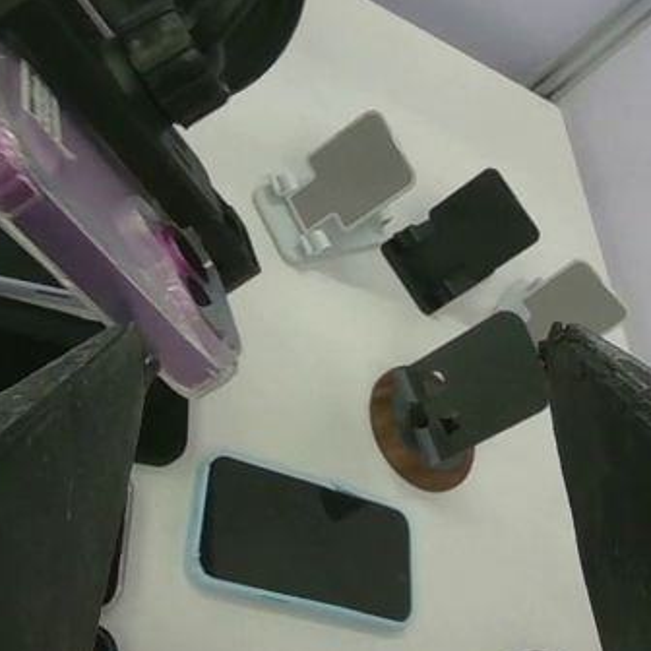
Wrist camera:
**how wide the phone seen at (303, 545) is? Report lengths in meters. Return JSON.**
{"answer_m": 0.07}

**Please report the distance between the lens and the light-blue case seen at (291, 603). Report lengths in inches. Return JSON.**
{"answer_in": 18}

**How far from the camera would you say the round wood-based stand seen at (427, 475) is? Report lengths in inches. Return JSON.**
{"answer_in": 22}

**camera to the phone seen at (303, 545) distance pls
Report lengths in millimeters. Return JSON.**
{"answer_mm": 481}

